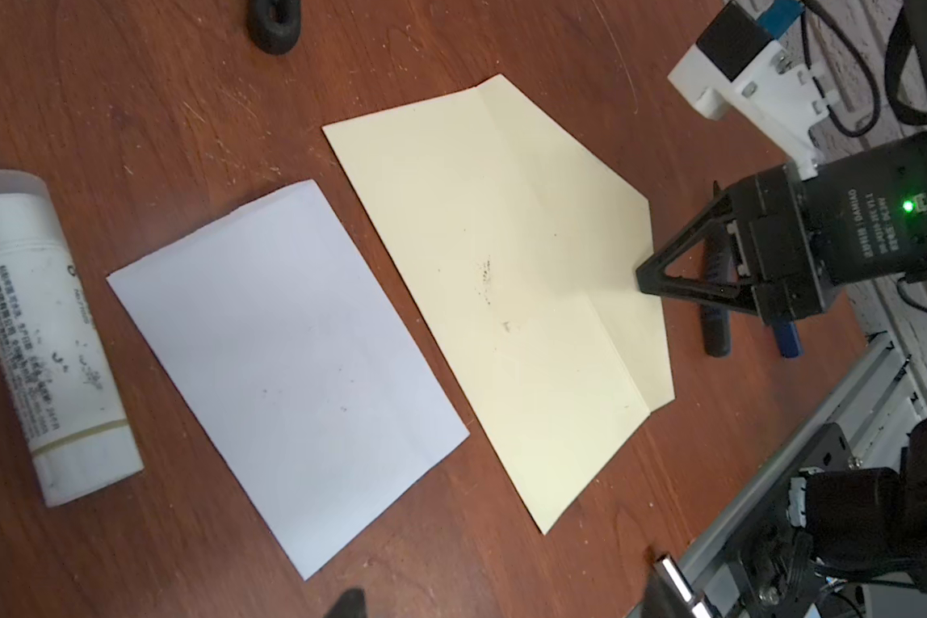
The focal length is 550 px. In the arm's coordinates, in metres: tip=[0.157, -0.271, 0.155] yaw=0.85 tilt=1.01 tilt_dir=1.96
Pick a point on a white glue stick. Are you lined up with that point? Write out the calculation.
White glue stick: at (40, 340)
Spot straight below the gripper: (276, 579)
Offset right in the picture ≈ -0.086 m
Offset up in the picture ≈ 0.064 m
Picture right, in the arm's axes = (cos(yaw), sin(yaw)) = (cos(0.85), sin(0.85)) = (0.660, 0.751)
Picture up, in the arm's axes = (-sin(yaw), cos(yaw)) = (-0.751, 0.660)
Move = offset right · picture right + offset up · picture up = -0.086 · (0.660, 0.751) + 0.064 · (-0.751, 0.660) = (-0.105, -0.022) m
Goal = tip + move = (0.157, -0.271) + (-0.105, -0.022) = (0.052, -0.293) m
Length of the move = √((-0.105)² + (-0.022)²) = 0.107 m
Lined up (within 0.02 m)? 0.107 ≥ 0.02, so no
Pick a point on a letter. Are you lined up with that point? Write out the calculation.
Letter: at (285, 364)
Spot straight below the gripper: (276, 579)
Offset right in the picture ≈ -0.010 m
Offset up in the picture ≈ 0.074 m
Picture right, in the arm's axes = (cos(yaw), sin(yaw)) = (cos(0.85), sin(0.85)) = (0.660, 0.751)
Picture up, in the arm's axes = (-sin(yaw), cos(yaw)) = (-0.751, 0.660)
Move = offset right · picture right + offset up · picture up = -0.010 · (0.660, 0.751) + 0.074 · (-0.751, 0.660) = (-0.062, 0.041) m
Goal = tip + move = (0.157, -0.271) + (-0.062, 0.041) = (0.095, -0.230) m
Length of the move = √((-0.062)² + 0.041²) = 0.074 m
Lined up (within 0.02 m)? 0.074 ≥ 0.02, so no
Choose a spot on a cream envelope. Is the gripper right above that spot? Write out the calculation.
Cream envelope: at (503, 297)
Spot straight below the gripper: (276, 579)
Offset right in the picture ≈ 0.100 m
Offset up in the picture ≈ 0.129 m
Picture right, in the arm's axes = (cos(yaw), sin(yaw)) = (cos(0.85), sin(0.85)) = (0.660, 0.751)
Picture up, in the arm's axes = (-sin(yaw), cos(yaw)) = (-0.751, 0.660)
Move = offset right · picture right + offset up · picture up = 0.100 · (0.660, 0.751) + 0.129 · (-0.751, 0.660) = (-0.031, 0.160) m
Goal = tip + move = (0.157, -0.271) + (-0.031, 0.160) = (0.126, -0.111) m
Length of the move = √((-0.031)² + 0.160²) = 0.163 m
Lined up (within 0.02 m)? 0.163 ≥ 0.02, so no
